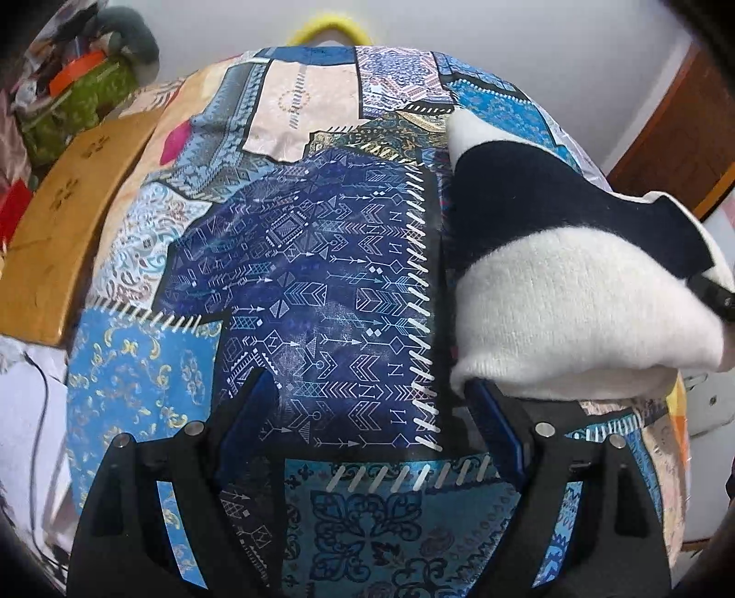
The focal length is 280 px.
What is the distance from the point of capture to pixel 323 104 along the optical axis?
370 mm

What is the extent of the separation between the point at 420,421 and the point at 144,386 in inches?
7.32

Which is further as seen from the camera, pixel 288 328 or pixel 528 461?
pixel 288 328

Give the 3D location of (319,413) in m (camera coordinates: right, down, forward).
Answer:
(-0.024, 0.058, 0.130)

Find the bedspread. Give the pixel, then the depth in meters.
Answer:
(298,258), 0.176 meters

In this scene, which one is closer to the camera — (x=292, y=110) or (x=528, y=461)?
(x=528, y=461)

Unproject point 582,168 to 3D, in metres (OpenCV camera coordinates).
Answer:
(0.465, -0.278, 0.434)

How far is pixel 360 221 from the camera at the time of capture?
0.193 meters

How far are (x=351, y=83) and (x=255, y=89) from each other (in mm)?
164

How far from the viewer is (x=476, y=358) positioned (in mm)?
113

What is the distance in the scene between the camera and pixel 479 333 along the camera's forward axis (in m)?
0.116

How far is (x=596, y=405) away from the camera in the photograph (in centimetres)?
12.6

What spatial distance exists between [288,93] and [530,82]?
1517 millimetres

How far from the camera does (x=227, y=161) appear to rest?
0.291m

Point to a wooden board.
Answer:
(54, 230)

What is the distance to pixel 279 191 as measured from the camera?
0.216m

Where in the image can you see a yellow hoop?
(325, 32)

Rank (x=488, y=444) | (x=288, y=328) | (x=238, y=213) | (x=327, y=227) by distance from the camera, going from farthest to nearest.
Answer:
(x=238, y=213) → (x=327, y=227) → (x=288, y=328) → (x=488, y=444)

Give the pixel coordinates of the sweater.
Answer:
[575, 304]

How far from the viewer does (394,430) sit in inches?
5.01

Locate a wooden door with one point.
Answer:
(680, 152)

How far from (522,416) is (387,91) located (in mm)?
497
